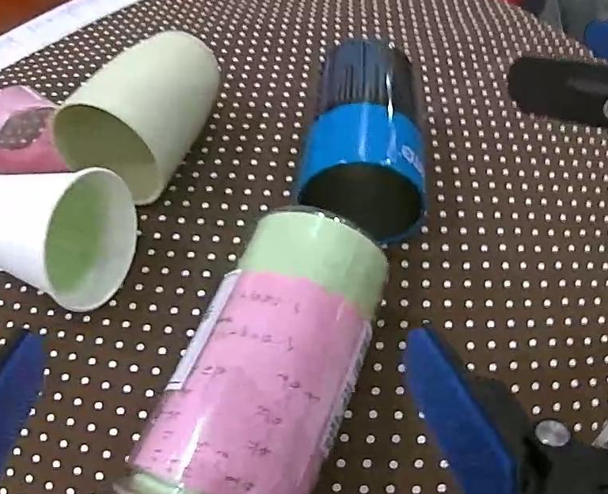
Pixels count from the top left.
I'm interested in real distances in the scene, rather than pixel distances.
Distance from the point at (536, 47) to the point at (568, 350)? Approximately 0.293 m.
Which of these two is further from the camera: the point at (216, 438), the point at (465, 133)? The point at (465, 133) is farther.
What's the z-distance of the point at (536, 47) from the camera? The camera is 0.390 m from the point at (536, 47).
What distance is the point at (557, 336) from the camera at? Around 0.237 m.
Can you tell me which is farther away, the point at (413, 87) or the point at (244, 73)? The point at (244, 73), it's more distant.
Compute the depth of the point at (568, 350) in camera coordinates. It's about 0.232 m away.
